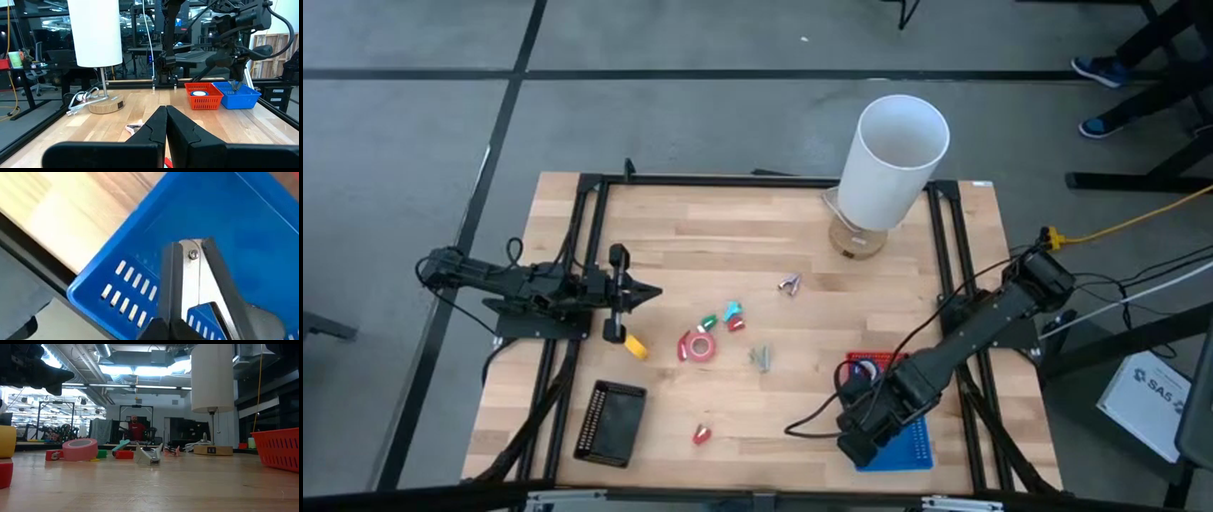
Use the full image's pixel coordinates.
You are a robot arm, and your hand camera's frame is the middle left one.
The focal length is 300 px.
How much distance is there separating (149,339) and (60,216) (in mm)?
154

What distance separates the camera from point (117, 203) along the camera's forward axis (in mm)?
200

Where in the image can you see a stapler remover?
(210, 305)

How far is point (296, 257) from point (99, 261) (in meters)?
0.12

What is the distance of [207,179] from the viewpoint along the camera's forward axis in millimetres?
176

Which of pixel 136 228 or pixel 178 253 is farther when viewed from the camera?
pixel 136 228

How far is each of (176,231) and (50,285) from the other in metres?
0.12

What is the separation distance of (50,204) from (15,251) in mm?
53

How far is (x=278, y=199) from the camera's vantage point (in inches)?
4.89

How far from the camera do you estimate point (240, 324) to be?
122 mm

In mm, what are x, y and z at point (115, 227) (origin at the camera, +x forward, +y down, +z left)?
(209, -19, 23)

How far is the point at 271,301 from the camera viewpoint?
0.677 ft

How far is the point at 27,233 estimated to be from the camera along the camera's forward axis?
0.748 feet

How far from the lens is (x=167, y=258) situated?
124 millimetres

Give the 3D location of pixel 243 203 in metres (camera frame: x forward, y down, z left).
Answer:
(0.179, -0.030, -0.055)

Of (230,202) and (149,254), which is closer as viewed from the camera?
(230,202)

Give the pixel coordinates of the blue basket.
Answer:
(234, 226)

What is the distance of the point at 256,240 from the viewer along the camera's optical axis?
0.618 ft

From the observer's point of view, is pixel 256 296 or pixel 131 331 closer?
pixel 131 331
